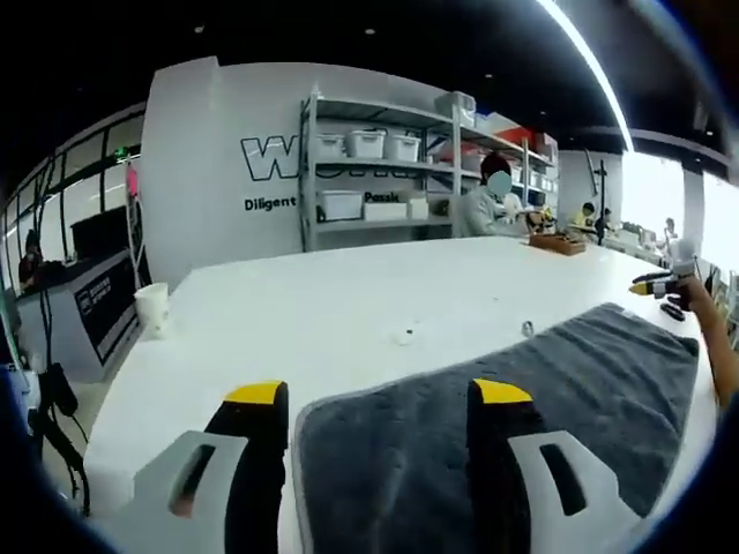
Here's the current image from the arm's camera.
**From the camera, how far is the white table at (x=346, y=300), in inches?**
Approximately 18.7 in.

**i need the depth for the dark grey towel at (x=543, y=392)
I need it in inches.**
Approximately 8.2 in.

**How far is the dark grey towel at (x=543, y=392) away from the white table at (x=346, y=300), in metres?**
Approximately 0.375 m.

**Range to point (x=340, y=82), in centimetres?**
Approximately 206.2 cm.

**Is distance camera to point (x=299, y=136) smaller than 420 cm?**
Yes.

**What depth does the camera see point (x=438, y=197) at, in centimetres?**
Approximately 280.7 cm.

